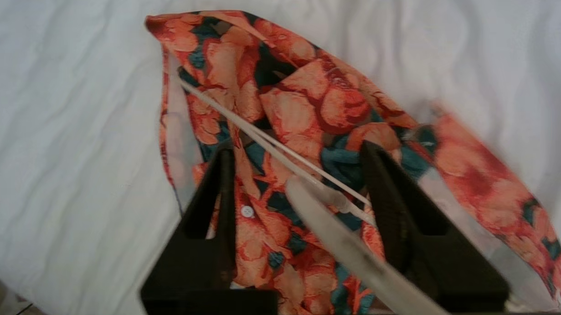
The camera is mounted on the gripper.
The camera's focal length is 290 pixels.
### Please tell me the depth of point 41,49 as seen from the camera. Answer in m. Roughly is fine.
Roughly 0.36 m.

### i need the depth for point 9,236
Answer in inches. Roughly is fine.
Roughly 16 in.

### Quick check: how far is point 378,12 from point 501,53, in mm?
Roughly 118 mm.

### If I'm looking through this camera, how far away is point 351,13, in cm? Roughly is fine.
Roughly 29 cm.

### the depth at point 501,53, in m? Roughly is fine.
Roughly 0.27 m.

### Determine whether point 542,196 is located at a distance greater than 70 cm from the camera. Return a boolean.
False

